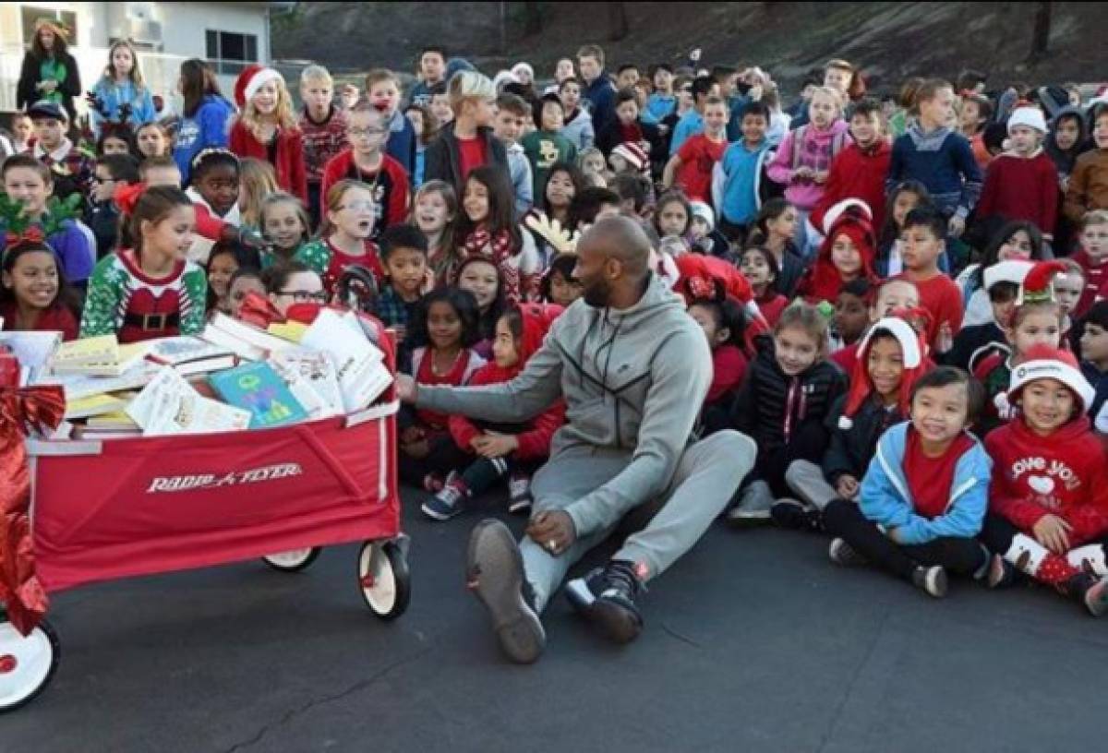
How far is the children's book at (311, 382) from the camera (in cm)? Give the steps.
Opposite edges: (288, 345), (335, 416)
True size ≈ 26.0 cm
Size in the image = sqrt((335 - 288)^2 + (416 - 345)^2) = 85 px
Focal length ≈ 1210 px
Depth = focal length * true size / size in the image = 1210 * 26.0 / 85 = 370.1 cm
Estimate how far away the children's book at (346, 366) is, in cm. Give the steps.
Opposite edges: (319, 311), (376, 400)
True size ≈ 32.9 cm
Size in the image = sqrt((376 - 319)^2 + (400 - 311)^2) = 106 px
Depth = focal length * true size / size in the image = 1210 * 32.9 / 106 = 375.6 cm
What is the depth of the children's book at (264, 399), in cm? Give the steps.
Opposite edges: (207, 377), (308, 415)
True size ≈ 31.8 cm
Size in the image = sqrt((308 - 207)^2 + (415 - 377)^2) = 108 px
Depth = focal length * true size / size in the image = 1210 * 31.8 / 108 = 356.3 cm
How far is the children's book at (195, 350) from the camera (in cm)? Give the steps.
Opposite edges: (147, 359), (223, 348)
True size ≈ 23.7 cm
Size in the image = sqrt((223 - 147)^2 + (359 - 348)^2) = 77 px
Depth = focal length * true size / size in the image = 1210 * 23.7 / 77 = 372.4 cm
